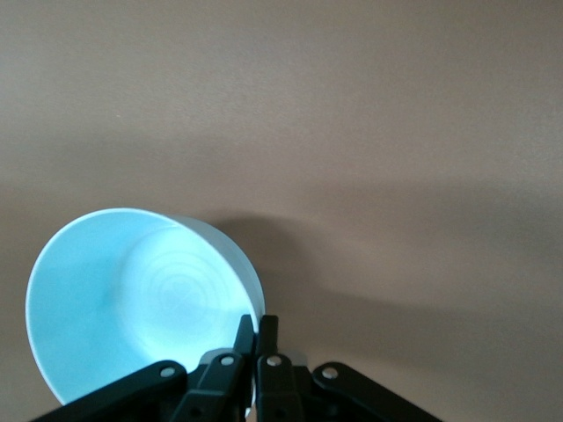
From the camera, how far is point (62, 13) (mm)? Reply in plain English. Looking through the camera, point (62, 13) is about 225 mm away.
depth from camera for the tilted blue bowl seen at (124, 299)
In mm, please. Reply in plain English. From the viewpoint of this photo, the tilted blue bowl seen at (124, 299) is 198 mm away.
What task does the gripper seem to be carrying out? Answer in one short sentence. The gripper seems to be grasping a light blue cup by its rim.
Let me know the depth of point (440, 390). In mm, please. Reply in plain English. The z-distance from the camera to point (440, 390) is 215 mm.
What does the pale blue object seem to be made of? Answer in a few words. Smooth plastic, by the look of it
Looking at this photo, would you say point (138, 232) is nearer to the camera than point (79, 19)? Yes
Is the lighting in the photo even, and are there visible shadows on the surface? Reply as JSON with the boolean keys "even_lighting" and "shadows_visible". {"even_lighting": false, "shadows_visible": true}
